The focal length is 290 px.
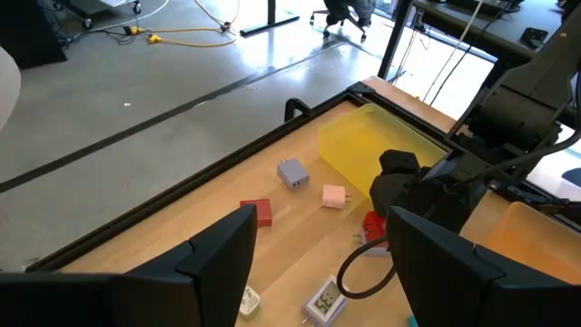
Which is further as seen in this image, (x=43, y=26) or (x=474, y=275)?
(x=43, y=26)

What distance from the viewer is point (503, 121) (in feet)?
0.947

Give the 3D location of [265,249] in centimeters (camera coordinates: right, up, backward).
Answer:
(-4.8, -14.4, -51.1)

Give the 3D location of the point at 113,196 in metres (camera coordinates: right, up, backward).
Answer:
(-0.933, -0.158, -1.517)

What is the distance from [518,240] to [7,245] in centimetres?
187.7

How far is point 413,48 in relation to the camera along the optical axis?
2898mm

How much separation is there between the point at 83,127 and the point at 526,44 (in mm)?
2229

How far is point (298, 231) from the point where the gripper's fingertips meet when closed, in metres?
0.442

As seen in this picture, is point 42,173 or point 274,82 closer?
point 42,173

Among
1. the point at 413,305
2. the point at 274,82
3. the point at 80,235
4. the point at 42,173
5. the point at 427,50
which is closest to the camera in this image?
the point at 413,305

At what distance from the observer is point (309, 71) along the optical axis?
99.42 inches

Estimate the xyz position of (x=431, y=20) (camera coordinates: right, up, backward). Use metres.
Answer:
(0.476, 0.502, -1.001)

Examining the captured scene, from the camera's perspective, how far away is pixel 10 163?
1603mm

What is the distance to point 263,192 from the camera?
592mm

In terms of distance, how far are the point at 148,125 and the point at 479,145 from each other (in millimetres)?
1964

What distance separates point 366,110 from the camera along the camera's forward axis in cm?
72.8

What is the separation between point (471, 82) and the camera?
8.016 ft

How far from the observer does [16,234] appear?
1.336m

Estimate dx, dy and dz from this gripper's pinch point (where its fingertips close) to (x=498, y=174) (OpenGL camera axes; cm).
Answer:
(18.9, 1.1, -17.2)

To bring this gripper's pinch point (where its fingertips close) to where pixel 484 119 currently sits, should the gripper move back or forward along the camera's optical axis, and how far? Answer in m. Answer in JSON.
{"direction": "forward", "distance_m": 0.191}

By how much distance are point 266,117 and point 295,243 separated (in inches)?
63.59

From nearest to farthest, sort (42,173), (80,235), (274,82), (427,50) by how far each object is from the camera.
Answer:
(80,235)
(42,173)
(274,82)
(427,50)

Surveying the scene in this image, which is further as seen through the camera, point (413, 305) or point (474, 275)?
point (413, 305)

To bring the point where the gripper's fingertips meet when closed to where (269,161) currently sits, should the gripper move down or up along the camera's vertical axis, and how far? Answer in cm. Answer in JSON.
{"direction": "up", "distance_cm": 3.0}

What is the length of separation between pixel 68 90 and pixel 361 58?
94.04 inches

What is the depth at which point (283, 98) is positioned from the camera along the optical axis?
7.303ft

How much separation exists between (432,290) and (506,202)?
701 mm
